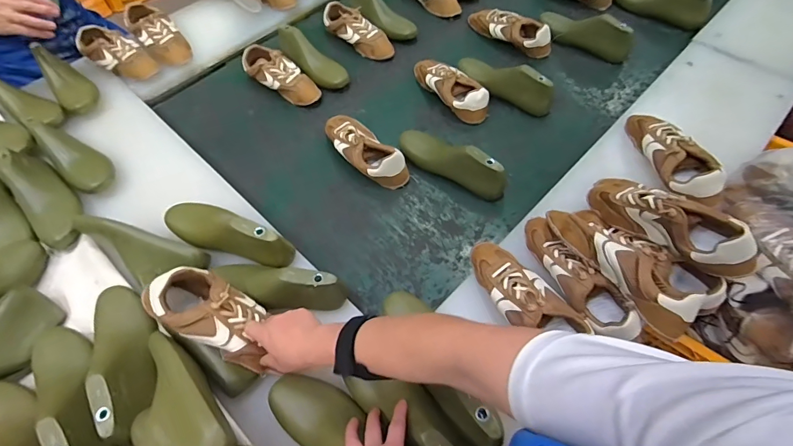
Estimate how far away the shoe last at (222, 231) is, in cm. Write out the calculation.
Endpoints: (164, 215), (296, 251)
Physical size ≈ 23.1 cm
Apparent size = sqrt((296 - 164)^2 + (251 - 215)^2) = 137 px
Focal length ≈ 400 px
Distance from the camera = focal length * physical size / apparent size = 400 * 23.1 / 137 = 67.4 cm
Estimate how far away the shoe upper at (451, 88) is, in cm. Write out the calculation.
Endpoints: (419, 61), (486, 118)
Physical size ≈ 20.2 cm
Apparent size = sqrt((486 - 419)^2 + (118 - 61)^2) = 88 px
Distance from the camera = focal length * physical size / apparent size = 400 * 20.2 / 88 = 91.8 cm
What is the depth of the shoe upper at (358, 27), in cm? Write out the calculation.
Endpoints: (325, 7), (393, 57)
Physical size ≈ 21.7 cm
Apparent size = sqrt((393 - 325)^2 + (57 - 7)^2) = 84 px
Distance from the camera = focal length * physical size / apparent size = 400 * 21.7 / 84 = 103.3 cm
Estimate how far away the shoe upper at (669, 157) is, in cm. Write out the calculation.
Endpoints: (626, 120), (718, 194)
Physical size ≈ 21.5 cm
Apparent size = sqrt((718 - 626)^2 + (194 - 120)^2) = 118 px
Distance from the camera = focal length * physical size / apparent size = 400 * 21.5 / 118 = 72.9 cm
